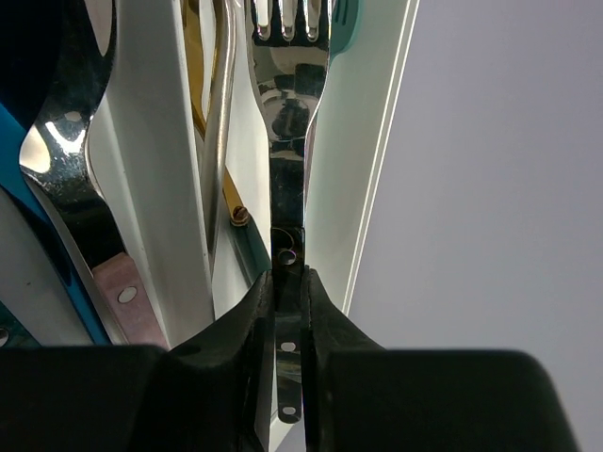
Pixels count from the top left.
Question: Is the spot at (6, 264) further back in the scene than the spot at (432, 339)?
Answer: No.

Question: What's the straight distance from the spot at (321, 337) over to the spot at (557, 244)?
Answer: ~21.4 cm.

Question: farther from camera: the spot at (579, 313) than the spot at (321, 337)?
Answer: Yes.

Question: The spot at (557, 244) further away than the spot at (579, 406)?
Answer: No.

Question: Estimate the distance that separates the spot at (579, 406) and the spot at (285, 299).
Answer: ~29.2 cm.

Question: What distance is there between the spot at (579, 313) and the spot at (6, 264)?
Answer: ~30.2 cm.

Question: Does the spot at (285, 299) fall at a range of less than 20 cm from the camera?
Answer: Yes.

